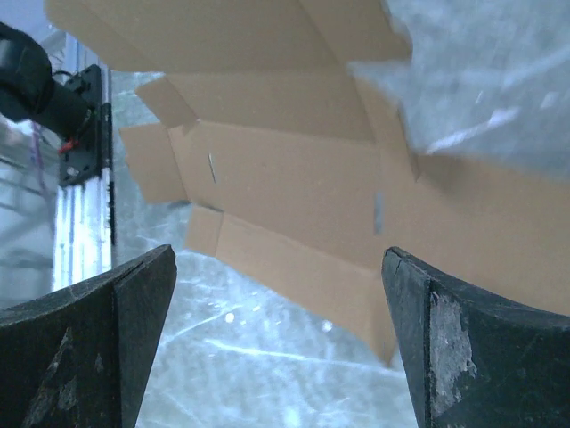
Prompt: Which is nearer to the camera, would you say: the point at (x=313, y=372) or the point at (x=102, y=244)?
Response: The point at (x=313, y=372).

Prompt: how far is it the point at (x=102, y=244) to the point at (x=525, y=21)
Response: 498 mm.

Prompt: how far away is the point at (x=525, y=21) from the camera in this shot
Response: 311 mm.

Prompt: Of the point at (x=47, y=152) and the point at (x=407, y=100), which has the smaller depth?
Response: The point at (x=407, y=100).

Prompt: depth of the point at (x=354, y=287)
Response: 282 mm.

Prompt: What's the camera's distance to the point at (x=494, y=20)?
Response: 322 mm.

